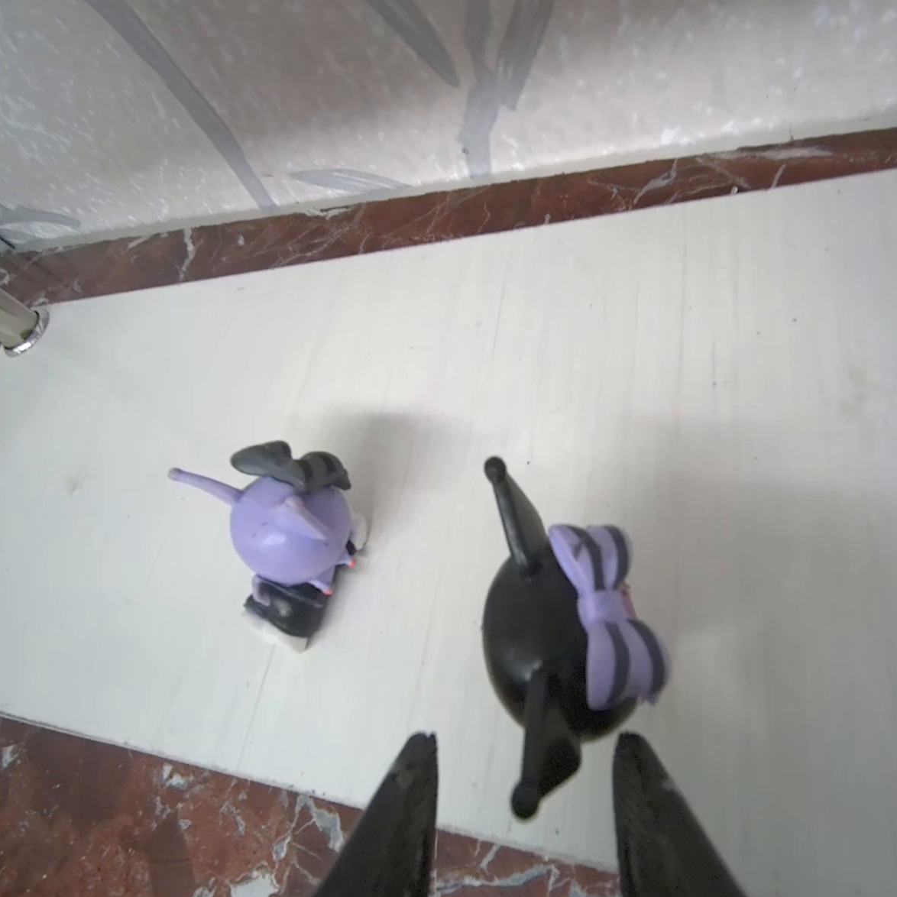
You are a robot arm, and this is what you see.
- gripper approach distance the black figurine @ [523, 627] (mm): 9
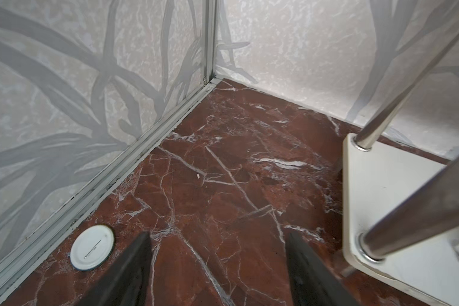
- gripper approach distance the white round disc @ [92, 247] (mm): 96
